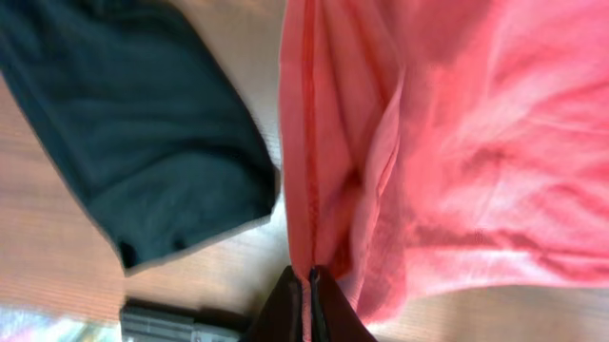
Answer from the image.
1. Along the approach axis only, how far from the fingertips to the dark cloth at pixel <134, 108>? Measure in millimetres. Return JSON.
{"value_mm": 251}
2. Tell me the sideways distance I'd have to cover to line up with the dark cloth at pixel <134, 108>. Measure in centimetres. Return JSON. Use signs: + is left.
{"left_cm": 18.2}
